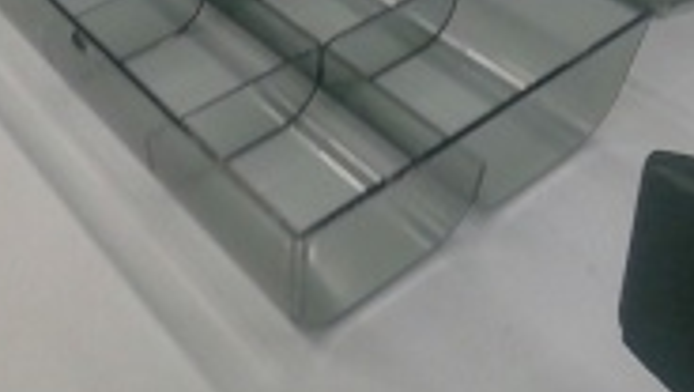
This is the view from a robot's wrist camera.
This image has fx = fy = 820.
how far away is the spot at <646, 88> from the camera in this shot

10.8 in

Work out how far the box at <292, 65> is from the camera's viewpoint.

10.0 in

Taking the spot at <537, 378> as the reference, how far behind it is the spot at <273, 175> in depth?

1.3 in

I want to know how far the spot at <511, 122> is from the camera.

8.0 in

Can you tell me which is farther away, the spot at <190, 363> or the spot at <39, 186>?

the spot at <39, 186>

How far back from the lens is the spot at <382, 307>?

8.4 in

